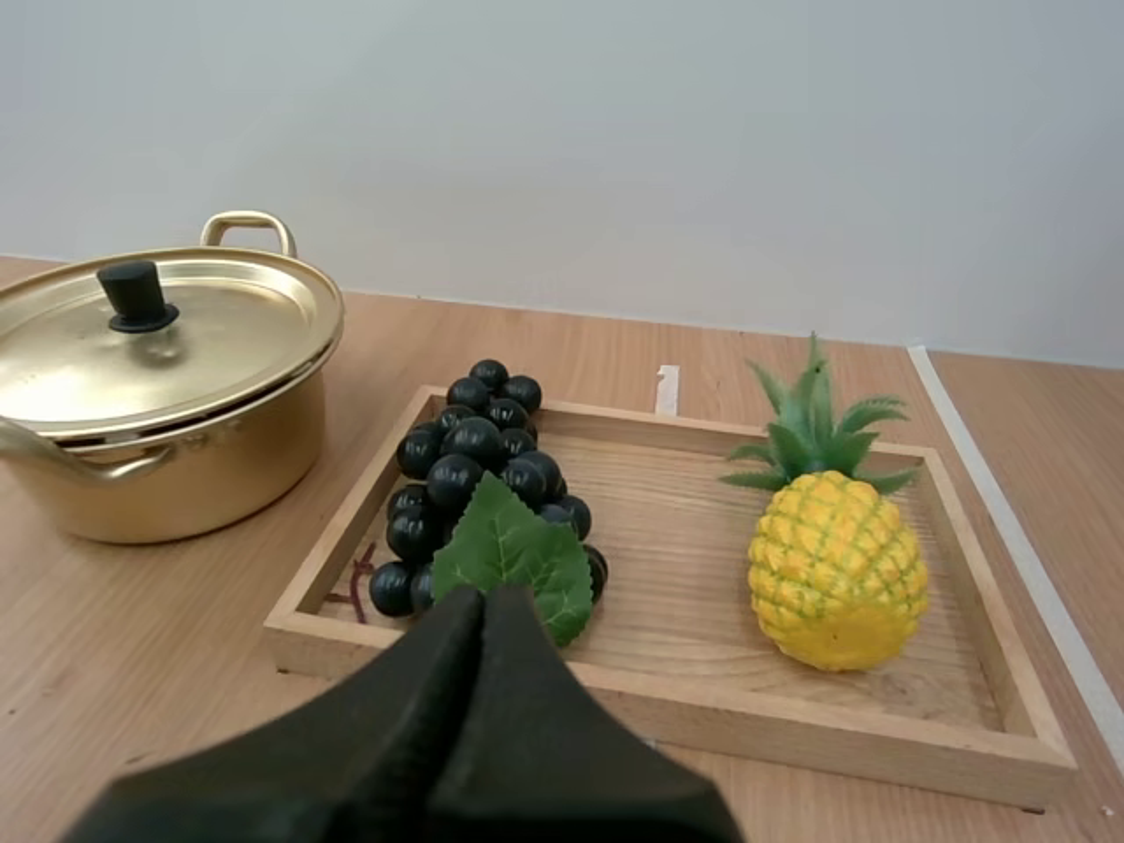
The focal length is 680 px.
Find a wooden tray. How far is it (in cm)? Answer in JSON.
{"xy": [954, 719], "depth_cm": 23.0}
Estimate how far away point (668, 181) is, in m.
0.427
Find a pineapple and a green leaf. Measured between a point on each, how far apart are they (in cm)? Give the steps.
Pineapple: pixel (836, 569), depth ≈ 21.3 cm
Green leaf: pixel (501, 543), depth ≈ 22.4 cm
Offset in the image plane ≈ 10.6 cm
Depth offset = 22.4 − 21.3 = 1.1 cm
Straight-line distance = √(offset in the image plane² + depth offset²) = √(10.6² + 1.1²) = 10.7 cm
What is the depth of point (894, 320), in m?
0.454
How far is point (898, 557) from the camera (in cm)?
21.7
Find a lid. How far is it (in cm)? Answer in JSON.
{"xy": [130, 343], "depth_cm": 28.5}
